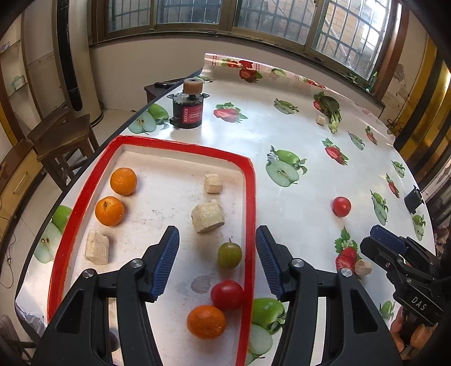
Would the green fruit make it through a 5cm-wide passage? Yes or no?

Yes

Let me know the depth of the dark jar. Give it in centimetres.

Approx. 27.9cm

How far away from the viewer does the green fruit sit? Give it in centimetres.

Approx. 16.4cm

